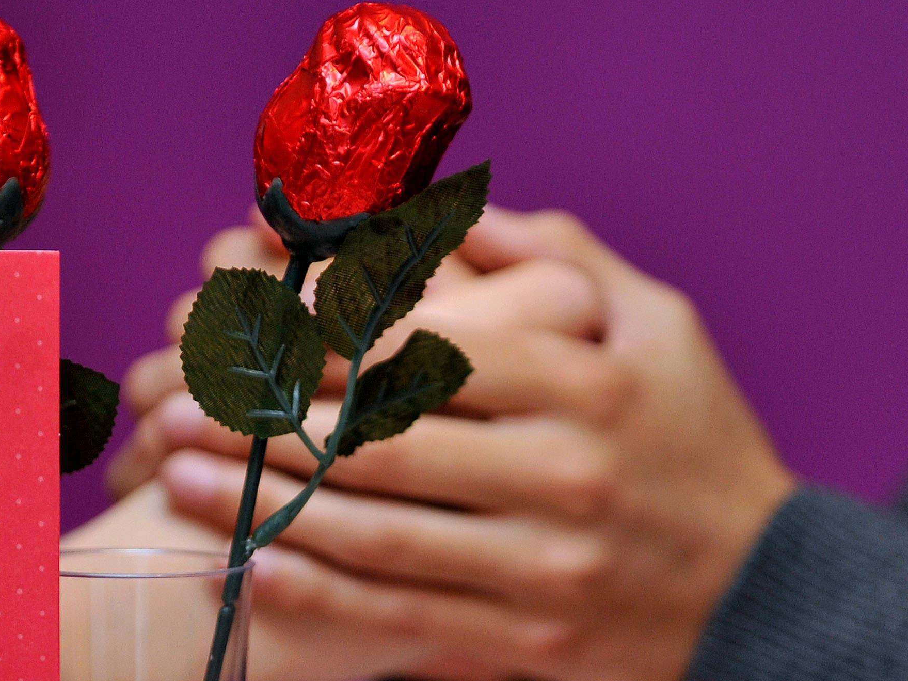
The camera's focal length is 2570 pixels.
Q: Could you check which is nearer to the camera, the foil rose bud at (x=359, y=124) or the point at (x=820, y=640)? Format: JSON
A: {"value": "foil rose bud at (x=359, y=124)"}
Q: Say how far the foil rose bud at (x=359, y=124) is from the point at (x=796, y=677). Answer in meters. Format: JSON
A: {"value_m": 0.228}
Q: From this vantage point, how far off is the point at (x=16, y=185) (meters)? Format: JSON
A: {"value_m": 0.470}
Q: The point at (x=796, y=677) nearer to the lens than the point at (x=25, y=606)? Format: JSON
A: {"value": false}
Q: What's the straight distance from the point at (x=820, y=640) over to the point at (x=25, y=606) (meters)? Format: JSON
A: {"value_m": 0.254}
